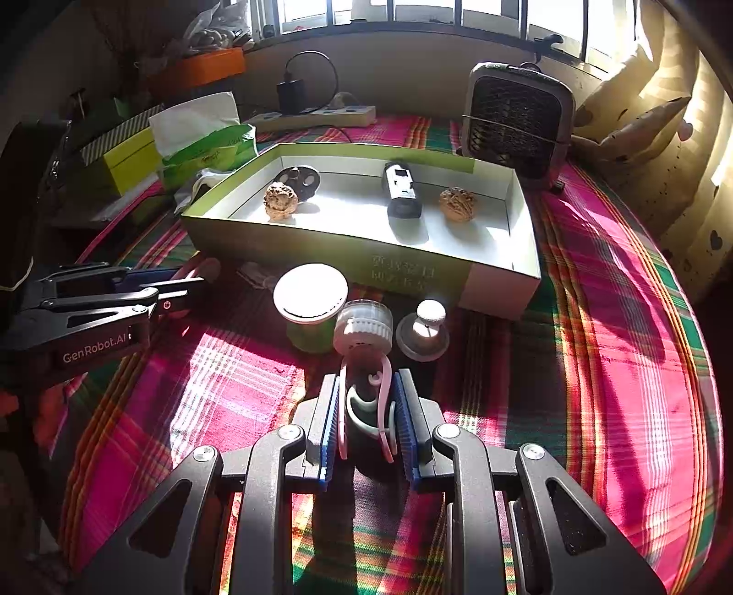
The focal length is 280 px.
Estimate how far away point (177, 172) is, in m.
0.261
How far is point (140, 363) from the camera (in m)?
0.137
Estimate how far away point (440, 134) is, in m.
0.370
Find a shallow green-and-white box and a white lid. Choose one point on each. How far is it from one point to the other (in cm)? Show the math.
Shallow green-and-white box: at (479, 265), depth ≈ 12.5 cm
White lid: at (309, 294), depth ≈ 12.4 cm
Difference across the image ≈ 8.0 cm
Depth difference = 12.5 - 12.4 = 0.1 cm
Straight-line distance = sqrt(difference across the image^2 + depth difference^2) = sqrt(8.0^2 + 0.1^2) = 8.0 cm
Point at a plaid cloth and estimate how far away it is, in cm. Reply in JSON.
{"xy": [601, 375], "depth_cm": 11.9}
